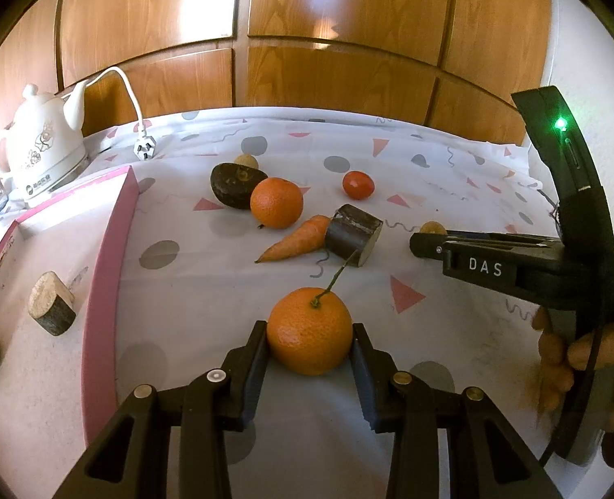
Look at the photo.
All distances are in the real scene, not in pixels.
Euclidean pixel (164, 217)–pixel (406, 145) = 31.8 cm
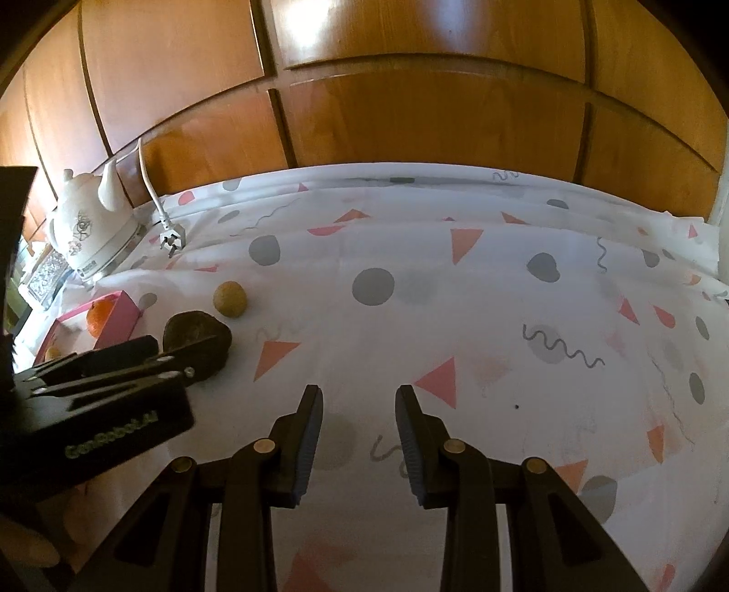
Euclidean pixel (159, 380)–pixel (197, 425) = 8.3 cm
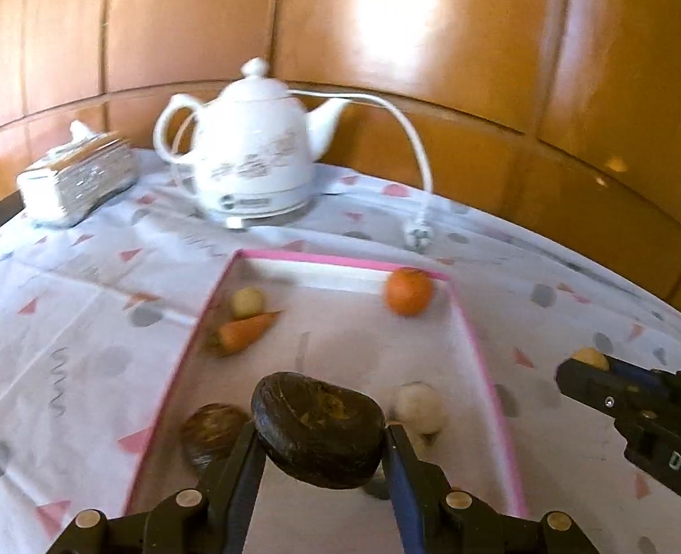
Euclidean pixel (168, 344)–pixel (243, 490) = 18.5 cm
